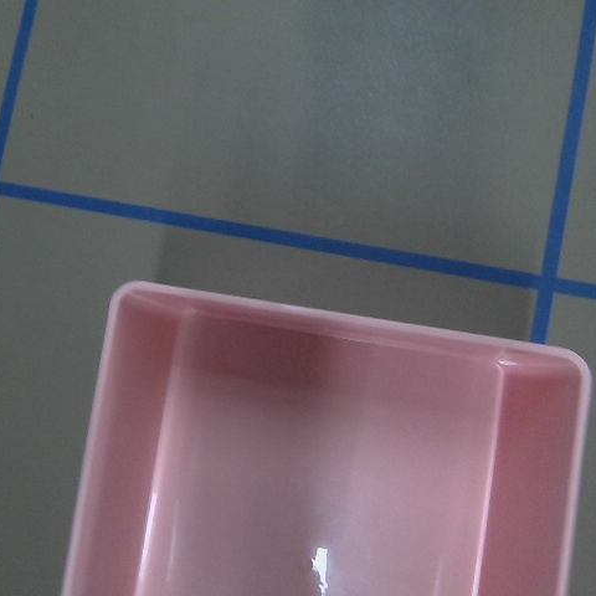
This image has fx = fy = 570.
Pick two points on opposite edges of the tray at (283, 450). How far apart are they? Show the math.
Physical size ≈ 24.8 cm
Edges: (88, 437), (575, 497)
Size in pixels = √((575 - 88)² + (497 - 437)²) = 491 px
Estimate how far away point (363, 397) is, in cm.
39.1
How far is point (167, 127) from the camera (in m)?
0.421
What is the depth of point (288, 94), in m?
0.414
